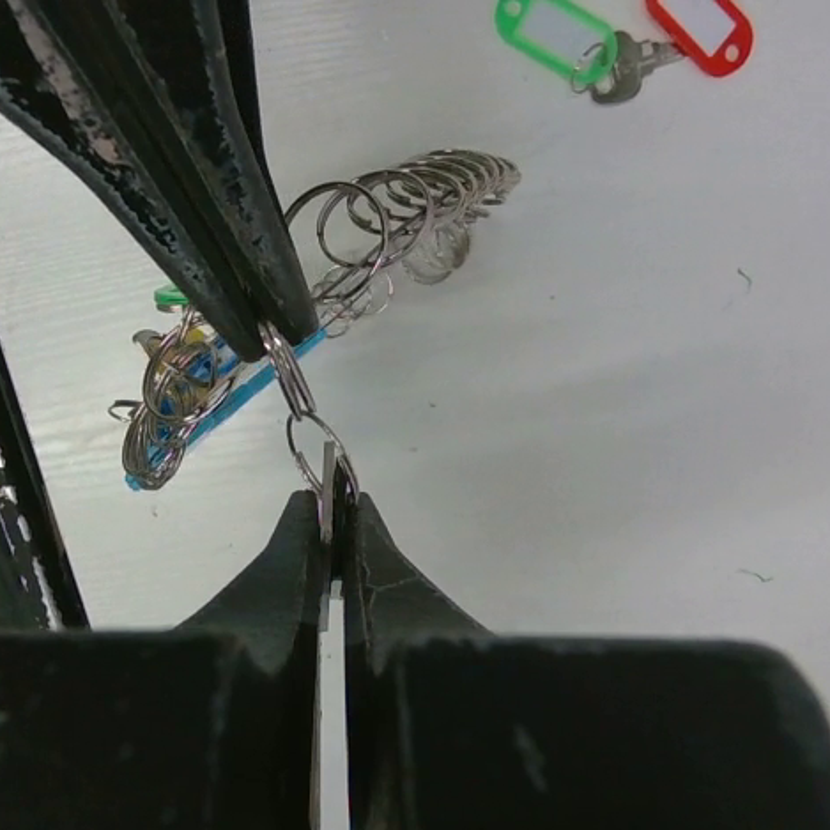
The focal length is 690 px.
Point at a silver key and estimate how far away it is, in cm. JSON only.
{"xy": [637, 57], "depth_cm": 25.7}
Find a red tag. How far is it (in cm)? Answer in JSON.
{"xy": [712, 30], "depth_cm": 25.4}
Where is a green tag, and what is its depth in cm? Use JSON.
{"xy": [563, 36], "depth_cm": 25.4}
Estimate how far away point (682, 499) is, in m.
0.305
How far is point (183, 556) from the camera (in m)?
0.310
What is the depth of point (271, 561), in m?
0.102
